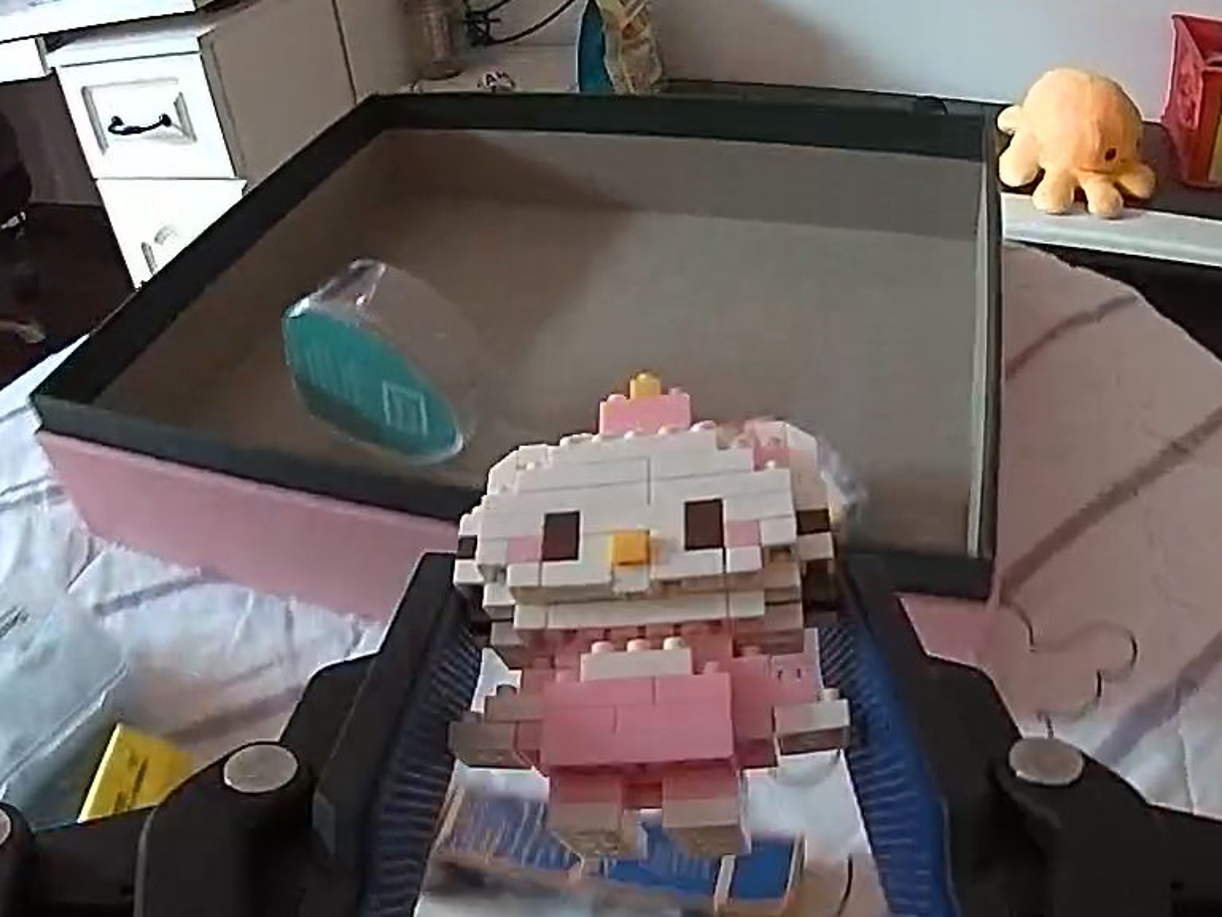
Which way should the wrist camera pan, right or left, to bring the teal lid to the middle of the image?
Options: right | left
left
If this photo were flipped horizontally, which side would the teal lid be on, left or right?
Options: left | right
right
